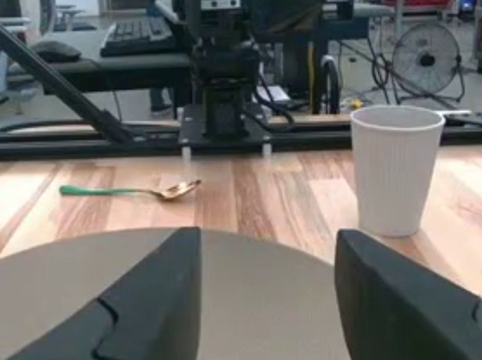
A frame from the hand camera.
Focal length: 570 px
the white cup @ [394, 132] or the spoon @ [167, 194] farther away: The spoon
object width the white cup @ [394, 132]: 6.5 cm
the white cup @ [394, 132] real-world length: 12.2 cm
